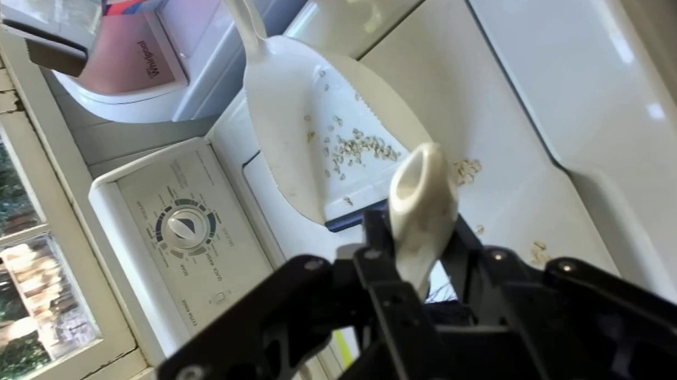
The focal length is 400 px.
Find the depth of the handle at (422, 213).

Maybe 147 millimeters.

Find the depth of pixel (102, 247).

Maybe 807 millimeters.

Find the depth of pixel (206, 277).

Maybe 635 millimeters.

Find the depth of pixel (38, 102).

Maybe 826 millimeters.

